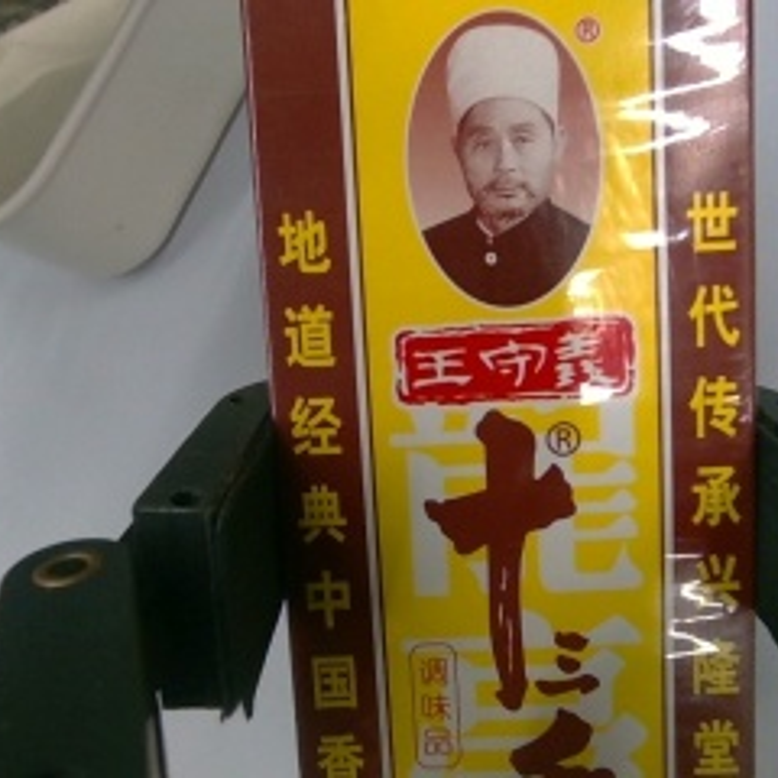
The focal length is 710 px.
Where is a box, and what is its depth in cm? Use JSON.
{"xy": [504, 144], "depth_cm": 7.3}
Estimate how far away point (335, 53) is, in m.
0.07
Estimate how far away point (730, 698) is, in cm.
7.9
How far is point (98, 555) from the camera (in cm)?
6.1
